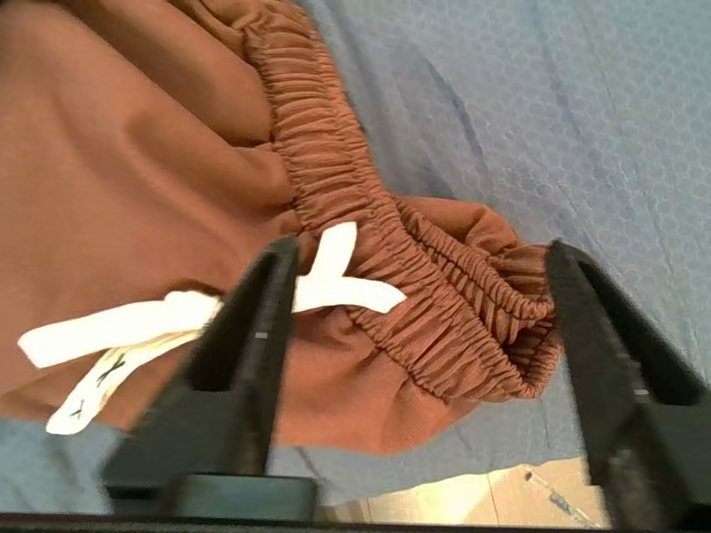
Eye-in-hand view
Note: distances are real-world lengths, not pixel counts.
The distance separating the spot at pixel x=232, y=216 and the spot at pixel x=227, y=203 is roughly 0.6 cm.
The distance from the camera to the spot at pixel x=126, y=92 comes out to 17.3 cm.
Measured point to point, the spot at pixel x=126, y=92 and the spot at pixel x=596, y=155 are 20.6 cm apart.
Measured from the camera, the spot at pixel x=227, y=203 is 18.5 cm away.
